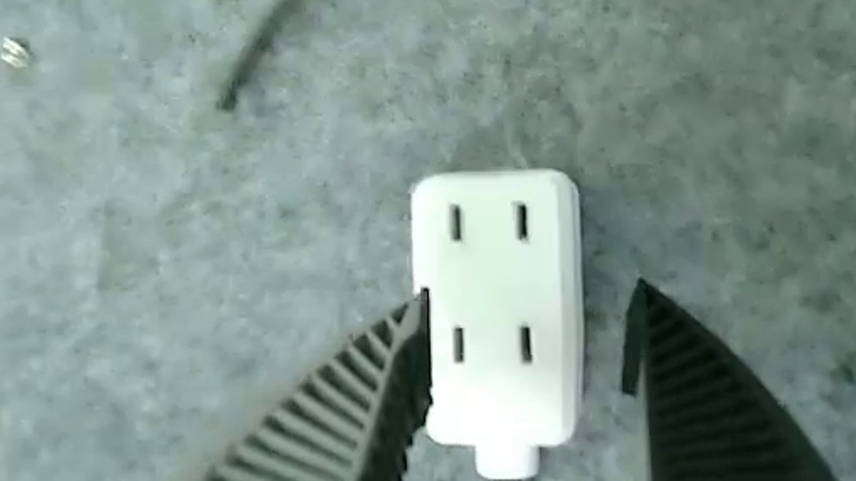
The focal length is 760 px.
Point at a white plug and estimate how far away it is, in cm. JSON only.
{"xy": [498, 234], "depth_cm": 13.5}
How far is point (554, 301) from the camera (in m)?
0.134
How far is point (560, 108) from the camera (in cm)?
15.5
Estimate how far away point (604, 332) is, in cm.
15.3
